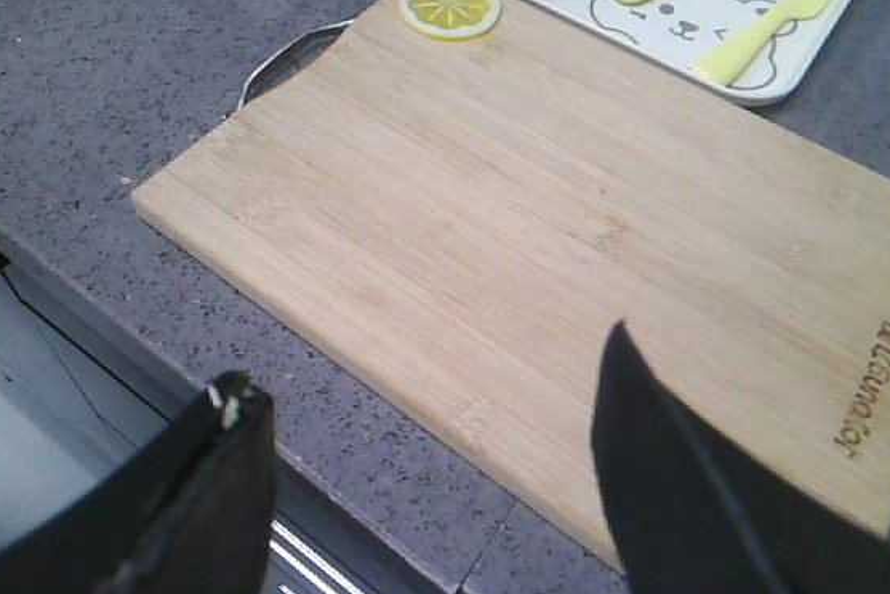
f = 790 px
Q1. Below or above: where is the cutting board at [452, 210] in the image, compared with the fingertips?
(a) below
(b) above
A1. (b) above

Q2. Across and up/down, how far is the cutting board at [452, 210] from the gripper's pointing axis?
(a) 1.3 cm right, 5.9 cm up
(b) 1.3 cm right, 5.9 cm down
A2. (b) 1.3 cm right, 5.9 cm down

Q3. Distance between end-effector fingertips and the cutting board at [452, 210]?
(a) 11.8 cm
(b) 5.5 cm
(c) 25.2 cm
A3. (c) 25.2 cm

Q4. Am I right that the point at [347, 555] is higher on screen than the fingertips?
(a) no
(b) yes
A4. (a) no

